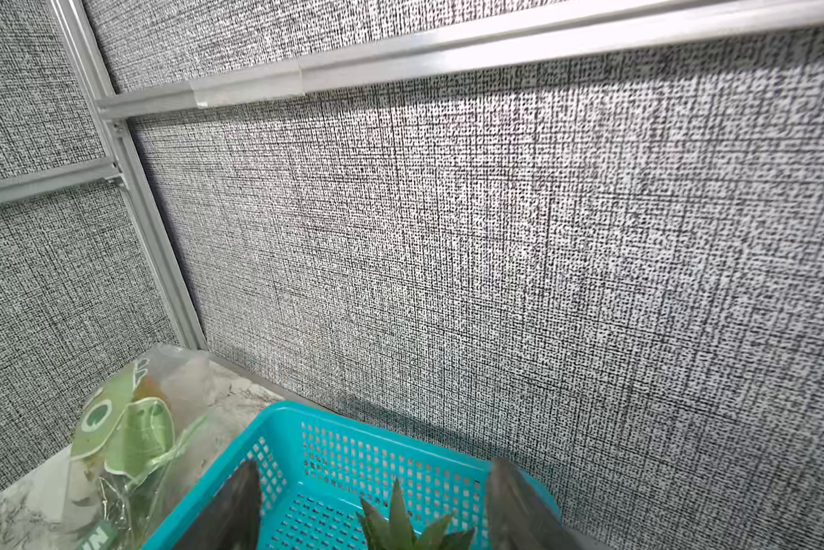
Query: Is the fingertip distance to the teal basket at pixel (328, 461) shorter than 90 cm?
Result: yes
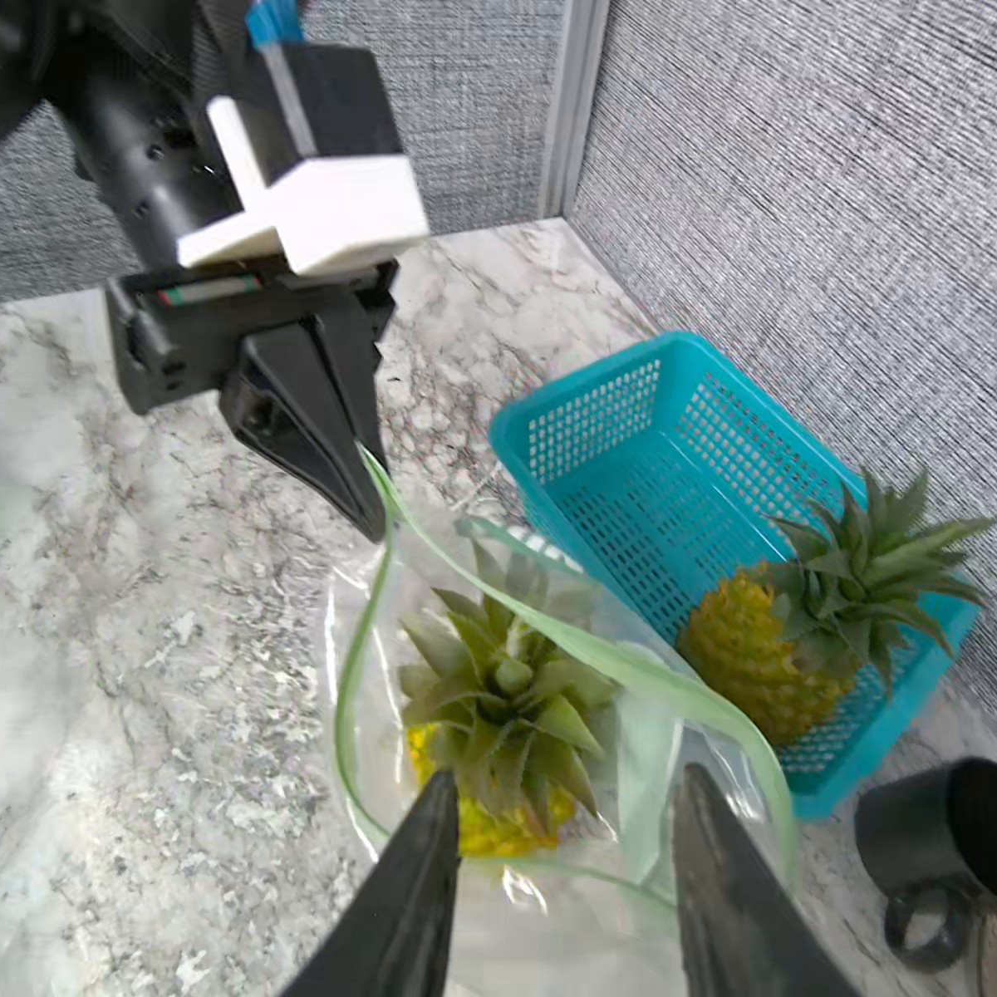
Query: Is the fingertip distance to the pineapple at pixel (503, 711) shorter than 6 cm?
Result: no
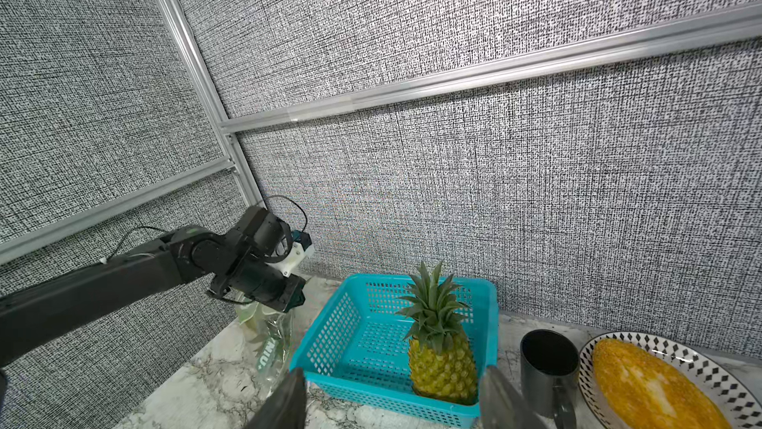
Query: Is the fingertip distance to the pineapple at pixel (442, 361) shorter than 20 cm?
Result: no
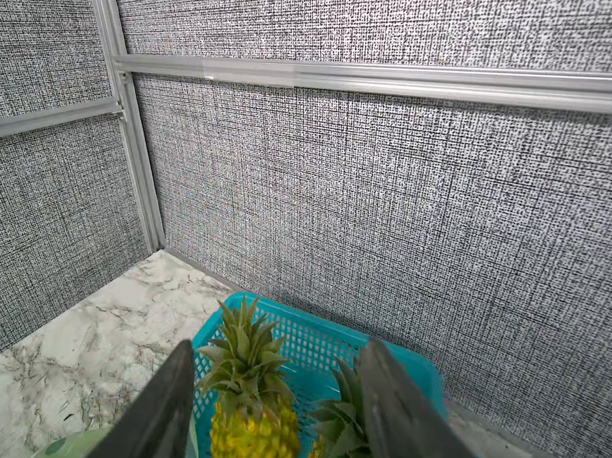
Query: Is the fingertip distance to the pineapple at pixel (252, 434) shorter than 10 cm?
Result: no
